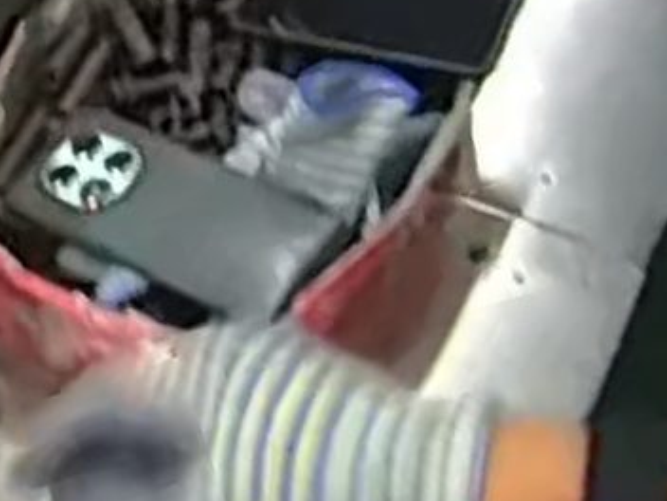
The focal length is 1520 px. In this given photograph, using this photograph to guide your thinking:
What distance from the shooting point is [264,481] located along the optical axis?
0.420 m

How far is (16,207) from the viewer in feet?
2.506

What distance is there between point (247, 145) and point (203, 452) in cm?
37.3

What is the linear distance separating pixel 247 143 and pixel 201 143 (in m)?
0.029

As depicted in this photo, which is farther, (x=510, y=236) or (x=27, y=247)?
(x=510, y=236)

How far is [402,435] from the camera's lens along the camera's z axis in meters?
0.416

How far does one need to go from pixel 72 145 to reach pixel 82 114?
0.029 meters

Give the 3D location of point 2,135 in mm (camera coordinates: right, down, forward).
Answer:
(-171, -59, 787)

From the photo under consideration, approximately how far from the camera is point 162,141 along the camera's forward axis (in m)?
0.787

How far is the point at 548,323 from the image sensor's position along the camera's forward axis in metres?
0.843

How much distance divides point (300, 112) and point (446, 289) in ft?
0.520

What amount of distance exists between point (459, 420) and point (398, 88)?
1.214 feet

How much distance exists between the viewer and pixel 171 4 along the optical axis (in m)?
0.861

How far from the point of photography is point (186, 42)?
0.862 metres

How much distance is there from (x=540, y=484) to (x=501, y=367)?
0.066 m

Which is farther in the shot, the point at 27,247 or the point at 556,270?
the point at 556,270

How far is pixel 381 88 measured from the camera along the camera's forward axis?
762 millimetres

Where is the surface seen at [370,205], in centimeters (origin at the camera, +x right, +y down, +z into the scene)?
(1.9, -2.3, 76.4)

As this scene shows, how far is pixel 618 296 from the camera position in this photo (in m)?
0.850

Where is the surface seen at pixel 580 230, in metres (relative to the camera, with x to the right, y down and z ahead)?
(0.143, -0.012, 0.875)
